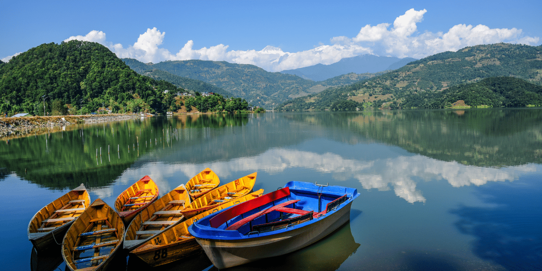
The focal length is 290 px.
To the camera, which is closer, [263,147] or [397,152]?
[397,152]

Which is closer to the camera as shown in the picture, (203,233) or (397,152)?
(203,233)

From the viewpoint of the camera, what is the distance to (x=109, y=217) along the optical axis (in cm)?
1215

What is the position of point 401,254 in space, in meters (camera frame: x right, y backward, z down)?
(5.39, -12.05, 4.92)

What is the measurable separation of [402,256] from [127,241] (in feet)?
35.1

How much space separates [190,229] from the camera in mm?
10391

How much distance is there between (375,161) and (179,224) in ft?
77.7

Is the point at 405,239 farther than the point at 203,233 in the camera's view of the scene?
Yes

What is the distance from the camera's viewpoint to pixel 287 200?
15469 millimetres

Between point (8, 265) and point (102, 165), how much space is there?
1949 cm

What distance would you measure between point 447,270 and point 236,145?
34.9m

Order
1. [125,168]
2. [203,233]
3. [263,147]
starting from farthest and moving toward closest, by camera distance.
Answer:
[263,147]
[125,168]
[203,233]

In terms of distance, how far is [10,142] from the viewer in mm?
47312

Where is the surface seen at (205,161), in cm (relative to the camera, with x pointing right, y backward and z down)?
(-715, -3181, 277)

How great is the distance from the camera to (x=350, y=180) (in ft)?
76.0

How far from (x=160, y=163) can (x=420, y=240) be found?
82.9 ft

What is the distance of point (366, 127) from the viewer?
71.3 metres

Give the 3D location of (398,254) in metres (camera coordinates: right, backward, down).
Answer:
(5.27, -12.09, 4.92)

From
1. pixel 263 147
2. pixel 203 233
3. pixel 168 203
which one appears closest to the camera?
pixel 203 233

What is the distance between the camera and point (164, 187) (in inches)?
864

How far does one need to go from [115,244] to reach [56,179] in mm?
18200

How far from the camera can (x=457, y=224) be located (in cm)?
1493

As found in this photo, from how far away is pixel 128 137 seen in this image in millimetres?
53156
